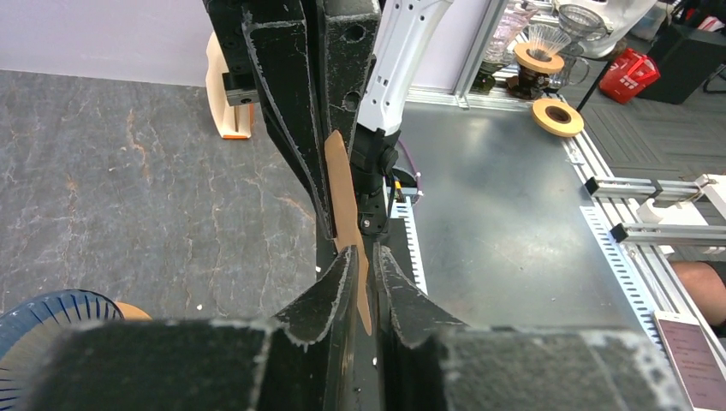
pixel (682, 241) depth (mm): 683
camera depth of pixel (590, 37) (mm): 853
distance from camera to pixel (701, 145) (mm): 2436
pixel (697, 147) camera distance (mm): 2405
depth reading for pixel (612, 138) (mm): 2306
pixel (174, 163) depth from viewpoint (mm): 610
